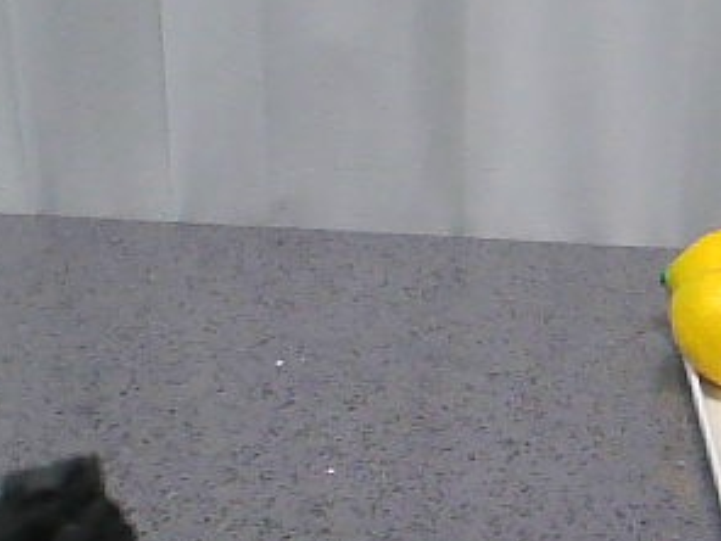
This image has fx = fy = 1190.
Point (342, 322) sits 65.5 centimeters from the camera.
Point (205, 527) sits 48.9 centimeters from the camera.
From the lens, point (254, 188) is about 77.0 centimeters away.
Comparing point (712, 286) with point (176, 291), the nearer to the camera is point (712, 286).
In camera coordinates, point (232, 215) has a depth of 78.0 centimeters.
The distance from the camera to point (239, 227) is 78.4 centimeters.
